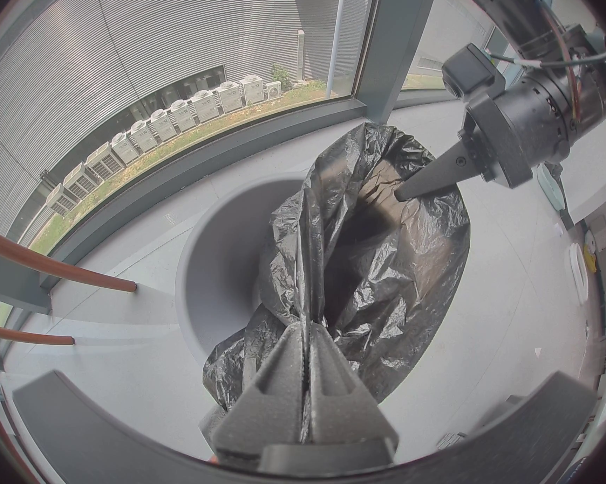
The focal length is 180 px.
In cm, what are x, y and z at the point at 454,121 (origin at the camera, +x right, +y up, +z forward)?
(89.9, 70.0, 74.5)

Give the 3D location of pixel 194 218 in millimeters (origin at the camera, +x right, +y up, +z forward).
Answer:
(-280, 58, 424)

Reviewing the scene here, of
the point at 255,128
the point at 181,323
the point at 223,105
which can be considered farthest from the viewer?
the point at 255,128

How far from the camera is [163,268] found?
0.371m

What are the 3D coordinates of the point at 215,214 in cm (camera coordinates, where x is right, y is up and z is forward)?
(-8.7, 2.7, 16.9)

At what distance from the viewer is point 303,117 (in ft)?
1.706

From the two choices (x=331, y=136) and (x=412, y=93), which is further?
(x=412, y=93)

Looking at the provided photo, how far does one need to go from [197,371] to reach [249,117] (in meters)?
0.679

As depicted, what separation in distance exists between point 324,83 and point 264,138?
1.004 feet

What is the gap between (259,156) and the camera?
51.1 cm

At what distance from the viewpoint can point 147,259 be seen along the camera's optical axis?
37.4 cm

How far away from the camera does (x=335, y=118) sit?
566mm

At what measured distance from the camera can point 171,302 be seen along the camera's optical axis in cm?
34.6

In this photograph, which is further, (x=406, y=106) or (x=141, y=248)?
(x=406, y=106)

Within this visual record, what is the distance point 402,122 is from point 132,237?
3.578ft

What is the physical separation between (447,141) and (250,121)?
863 mm

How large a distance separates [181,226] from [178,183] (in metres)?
0.130

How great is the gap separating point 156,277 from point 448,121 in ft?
4.777

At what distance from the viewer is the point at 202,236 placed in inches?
6.45

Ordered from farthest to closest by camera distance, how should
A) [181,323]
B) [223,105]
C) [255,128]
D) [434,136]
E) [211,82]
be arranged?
[434,136] > [255,128] > [223,105] > [211,82] > [181,323]

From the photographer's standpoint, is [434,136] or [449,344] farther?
[434,136]

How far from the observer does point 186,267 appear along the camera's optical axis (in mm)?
148

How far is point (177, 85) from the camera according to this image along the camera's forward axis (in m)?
0.280
